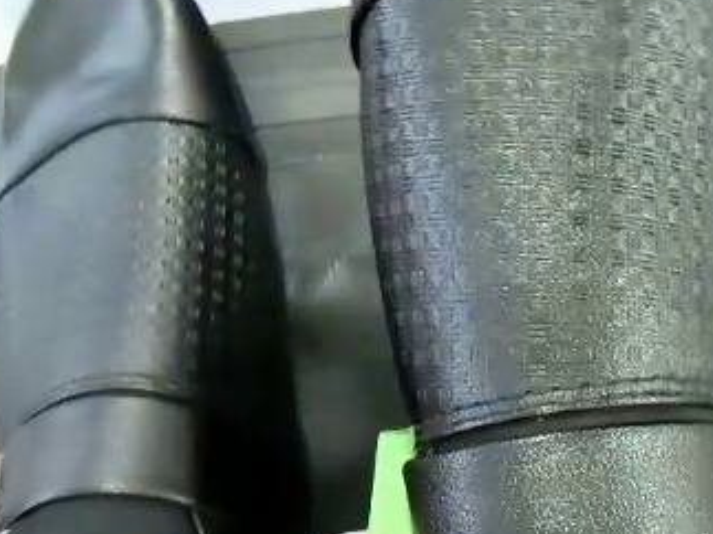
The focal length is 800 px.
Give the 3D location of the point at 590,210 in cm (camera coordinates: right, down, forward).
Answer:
(3.2, -0.8, 10.7)

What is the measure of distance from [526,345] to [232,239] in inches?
4.27

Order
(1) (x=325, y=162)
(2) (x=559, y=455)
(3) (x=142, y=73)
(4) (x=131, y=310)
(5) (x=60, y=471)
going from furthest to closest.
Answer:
(1) (x=325, y=162) → (3) (x=142, y=73) → (4) (x=131, y=310) → (5) (x=60, y=471) → (2) (x=559, y=455)

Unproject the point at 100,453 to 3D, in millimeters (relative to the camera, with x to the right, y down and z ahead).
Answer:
(-52, 37, 155)

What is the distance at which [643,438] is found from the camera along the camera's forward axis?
9.8 centimetres

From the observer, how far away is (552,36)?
111 millimetres

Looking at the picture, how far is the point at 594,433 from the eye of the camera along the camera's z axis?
0.098 metres

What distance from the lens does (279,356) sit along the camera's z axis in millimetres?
208

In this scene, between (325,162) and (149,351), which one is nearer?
(149,351)

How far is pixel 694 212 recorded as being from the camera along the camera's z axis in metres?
0.108

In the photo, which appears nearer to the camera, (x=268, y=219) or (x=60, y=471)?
(x=60, y=471)

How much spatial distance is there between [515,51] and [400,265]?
0.118 ft

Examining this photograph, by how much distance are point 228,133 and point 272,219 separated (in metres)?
0.029

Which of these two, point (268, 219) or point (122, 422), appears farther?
point (268, 219)

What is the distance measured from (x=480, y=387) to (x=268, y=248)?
0.384 feet

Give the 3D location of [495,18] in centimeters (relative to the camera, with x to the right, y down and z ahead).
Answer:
(2.0, -3.7, 11.4)

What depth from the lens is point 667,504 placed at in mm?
95

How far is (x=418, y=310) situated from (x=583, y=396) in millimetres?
27

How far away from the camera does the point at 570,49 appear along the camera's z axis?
0.363 feet

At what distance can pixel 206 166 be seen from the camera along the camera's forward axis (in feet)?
0.655

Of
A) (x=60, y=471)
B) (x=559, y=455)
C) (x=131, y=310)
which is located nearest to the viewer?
(x=559, y=455)

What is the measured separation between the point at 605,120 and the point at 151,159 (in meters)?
0.124

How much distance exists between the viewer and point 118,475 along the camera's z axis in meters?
0.151
